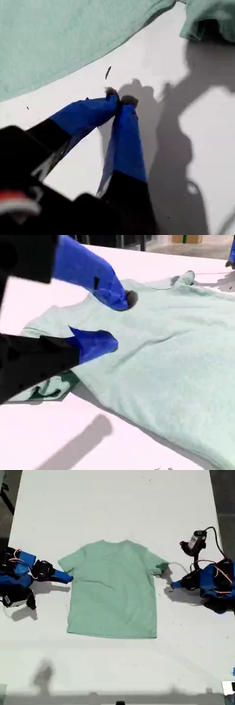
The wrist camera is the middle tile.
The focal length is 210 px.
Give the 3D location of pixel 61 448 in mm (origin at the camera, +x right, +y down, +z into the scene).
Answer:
(-33, 63, 134)

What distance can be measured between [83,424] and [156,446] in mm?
50

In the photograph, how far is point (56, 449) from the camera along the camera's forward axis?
13.3cm

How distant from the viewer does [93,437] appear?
0.450 feet

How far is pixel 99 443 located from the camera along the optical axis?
133 mm

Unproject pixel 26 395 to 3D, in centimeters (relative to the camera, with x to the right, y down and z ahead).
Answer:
(-6.5, 3.4, 16.1)

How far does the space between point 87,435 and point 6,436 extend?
5.1 centimetres

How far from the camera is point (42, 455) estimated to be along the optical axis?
0.432 ft

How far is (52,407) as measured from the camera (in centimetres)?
15.8

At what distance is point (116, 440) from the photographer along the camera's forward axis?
5.26 inches

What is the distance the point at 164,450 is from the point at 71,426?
6.2 cm

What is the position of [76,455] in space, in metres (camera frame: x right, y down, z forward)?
(-0.024, 0.066, 0.129)

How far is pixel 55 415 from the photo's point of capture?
6.01 inches

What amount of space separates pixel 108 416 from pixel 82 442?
0.023 m

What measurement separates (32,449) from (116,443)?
0.050 meters

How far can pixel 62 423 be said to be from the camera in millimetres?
147

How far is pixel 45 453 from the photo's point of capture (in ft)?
0.434
